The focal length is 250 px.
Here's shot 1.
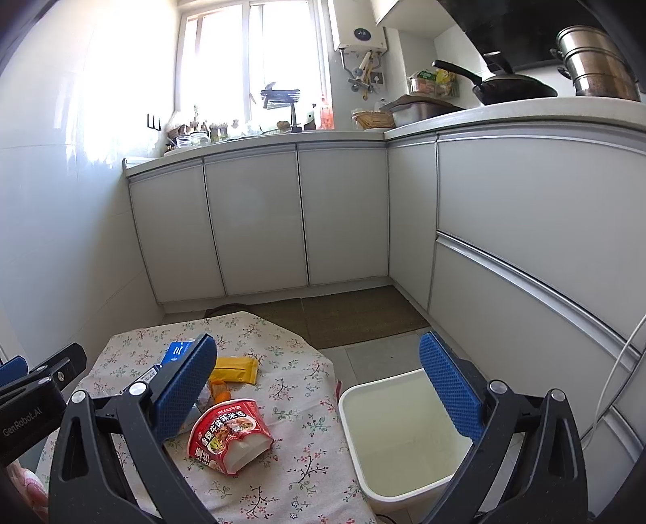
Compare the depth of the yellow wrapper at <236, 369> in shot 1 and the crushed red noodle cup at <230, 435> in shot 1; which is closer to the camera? the crushed red noodle cup
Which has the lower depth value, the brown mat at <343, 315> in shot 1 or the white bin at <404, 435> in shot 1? the white bin
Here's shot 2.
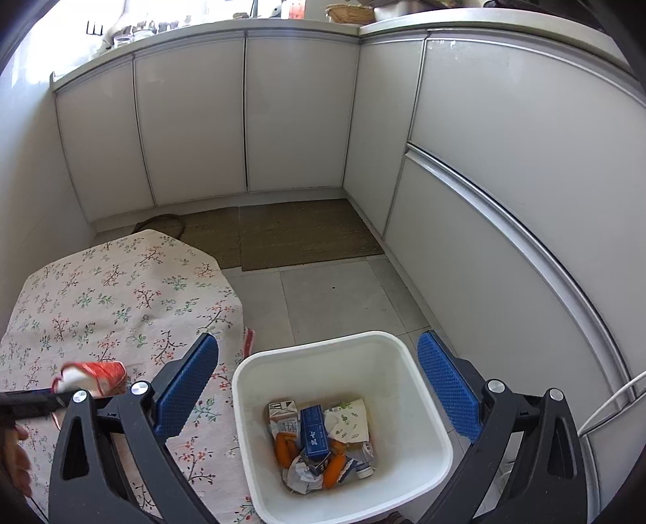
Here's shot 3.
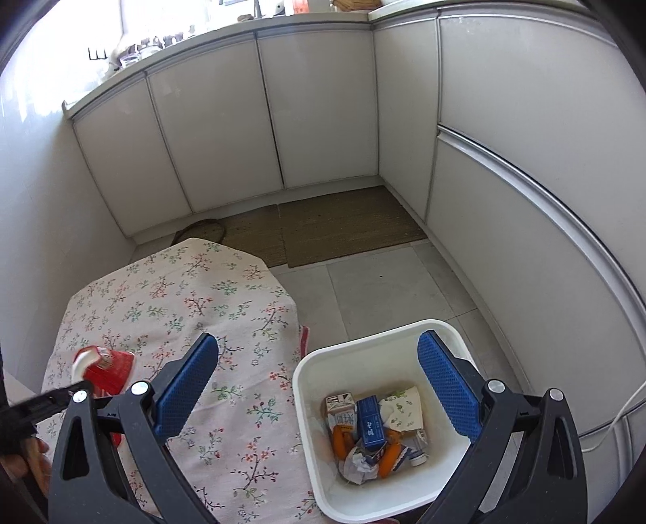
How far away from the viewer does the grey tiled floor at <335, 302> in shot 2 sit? approximately 26.9 inches
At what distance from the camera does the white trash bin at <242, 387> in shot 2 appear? approximately 10.3 inches
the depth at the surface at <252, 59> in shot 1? approximately 48.2 inches
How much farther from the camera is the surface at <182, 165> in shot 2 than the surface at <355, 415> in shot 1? 14.5 inches
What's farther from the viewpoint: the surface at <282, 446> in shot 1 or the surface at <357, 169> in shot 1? the surface at <357, 169> in shot 1
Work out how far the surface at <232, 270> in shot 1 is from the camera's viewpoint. approximately 42.8 inches
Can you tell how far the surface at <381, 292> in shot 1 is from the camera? approximately 48.1 inches
